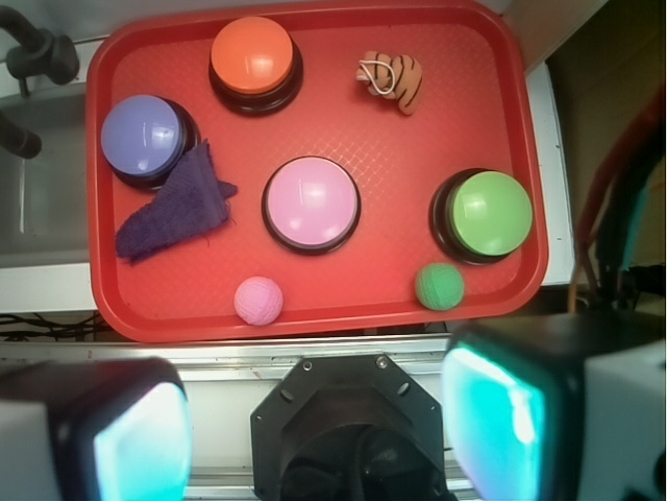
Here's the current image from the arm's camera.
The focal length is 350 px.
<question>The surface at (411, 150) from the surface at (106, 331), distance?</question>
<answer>They're about 13 in apart.</answer>
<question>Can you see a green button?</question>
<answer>yes</answer>
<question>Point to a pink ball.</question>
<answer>(258, 302)</answer>
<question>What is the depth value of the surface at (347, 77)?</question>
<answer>13 in or so.</answer>
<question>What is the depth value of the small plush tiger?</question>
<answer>The camera is 11 in from the small plush tiger.</answer>
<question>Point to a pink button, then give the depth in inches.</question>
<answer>(310, 201), 11 in</answer>
